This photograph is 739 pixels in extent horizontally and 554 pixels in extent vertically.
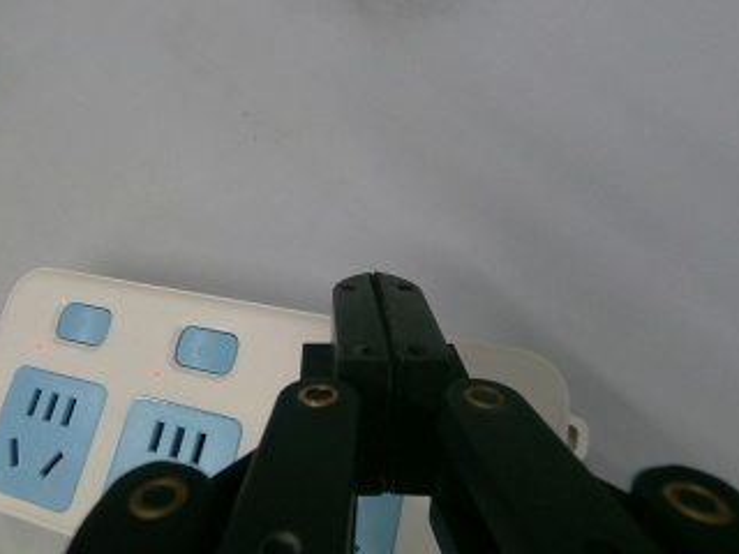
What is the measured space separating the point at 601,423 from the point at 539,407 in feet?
0.111

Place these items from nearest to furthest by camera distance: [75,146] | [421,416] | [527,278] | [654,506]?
1. [654,506]
2. [421,416]
3. [527,278]
4. [75,146]

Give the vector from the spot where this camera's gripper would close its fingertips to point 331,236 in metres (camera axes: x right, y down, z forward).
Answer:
(-0.011, -0.020, 0.058)

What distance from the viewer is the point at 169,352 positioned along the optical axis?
0.444 feet

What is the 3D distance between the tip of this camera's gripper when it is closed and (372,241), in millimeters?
59

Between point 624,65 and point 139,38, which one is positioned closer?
point 624,65

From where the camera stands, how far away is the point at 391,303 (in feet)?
0.304

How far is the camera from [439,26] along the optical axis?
0.631ft

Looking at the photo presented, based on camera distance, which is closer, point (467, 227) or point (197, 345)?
point (197, 345)

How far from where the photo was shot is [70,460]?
0.423 feet

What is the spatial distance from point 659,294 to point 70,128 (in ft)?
0.759

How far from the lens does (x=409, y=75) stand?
187 mm

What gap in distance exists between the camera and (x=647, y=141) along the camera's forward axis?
165 millimetres

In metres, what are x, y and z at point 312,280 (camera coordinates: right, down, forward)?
(-0.019, 0.001, 0.167)

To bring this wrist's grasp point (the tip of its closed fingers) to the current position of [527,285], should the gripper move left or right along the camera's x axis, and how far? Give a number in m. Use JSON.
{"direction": "right", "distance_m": 0.049}

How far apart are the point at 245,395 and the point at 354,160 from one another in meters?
0.093

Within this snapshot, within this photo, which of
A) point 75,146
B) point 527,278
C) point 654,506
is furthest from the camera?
point 75,146

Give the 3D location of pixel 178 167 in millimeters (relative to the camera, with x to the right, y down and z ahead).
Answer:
(-75, -43, 191)

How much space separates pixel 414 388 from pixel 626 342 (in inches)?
3.74

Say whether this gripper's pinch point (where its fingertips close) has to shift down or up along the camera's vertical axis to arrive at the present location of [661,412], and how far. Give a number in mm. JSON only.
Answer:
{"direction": "down", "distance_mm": 29}

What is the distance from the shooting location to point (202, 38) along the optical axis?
0.694 feet

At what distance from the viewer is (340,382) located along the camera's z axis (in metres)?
0.075

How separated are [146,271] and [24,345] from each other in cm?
4.8

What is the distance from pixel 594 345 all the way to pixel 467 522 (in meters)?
0.099

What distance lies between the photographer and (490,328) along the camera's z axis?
153mm

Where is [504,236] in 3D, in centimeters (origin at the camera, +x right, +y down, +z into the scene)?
(4.2, -1.3, 16.2)
